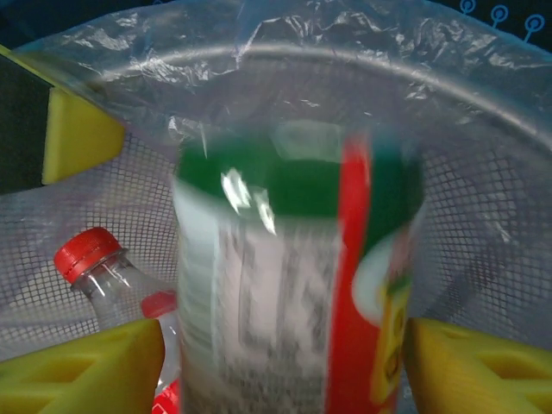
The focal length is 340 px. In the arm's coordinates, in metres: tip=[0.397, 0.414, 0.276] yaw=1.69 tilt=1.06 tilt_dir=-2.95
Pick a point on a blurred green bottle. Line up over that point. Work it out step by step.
Blurred green bottle: pixel (293, 181)
Where the gripper would land: (282, 335)
Error right in the picture: about 0.009 m
Error up in the picture: about 0.021 m
Picture right, in the arm's axes = (cos(yaw), sin(yaw)) = (cos(1.69), sin(1.69)) = (-0.119, 0.993)
Picture up, in the arm's axes = (-sin(yaw), cos(yaw)) = (-0.993, -0.119)
Move = error right * picture right + error up * picture up = 0.009 * (-0.119, 0.993) + 0.021 * (-0.993, -0.119) = (-0.022, 0.006) m
Goal = tip + move = (0.397, 0.414) + (-0.022, 0.006) = (0.375, 0.420) m
Length of the move = sqrt((-0.022)^2 + 0.006^2) = 0.023 m
Lined up already (within 0.02 m)? 0.023 >= 0.02, so no
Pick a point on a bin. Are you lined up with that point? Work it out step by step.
Bin: pixel (345, 56)
Where the gripper would land: (282, 335)
Error right in the picture: about 0.026 m
Error up in the picture: about 0.074 m
Picture right, in the arm's axes = (cos(yaw), sin(yaw)) = (cos(1.69), sin(1.69)) = (-0.119, 0.993)
Picture up, in the arm's axes = (-sin(yaw), cos(yaw)) = (-0.993, -0.119)
Move = error right * picture right + error up * picture up = 0.026 * (-0.119, 0.993) + 0.074 * (-0.993, -0.119) = (-0.077, 0.017) m
Goal = tip + move = (0.397, 0.414) + (-0.077, 0.017) = (0.320, 0.431) m
Length of the move = sqrt((-0.077)^2 + 0.017^2) = 0.079 m
Lined up (within 0.02 m)? 0.079 >= 0.02, so no
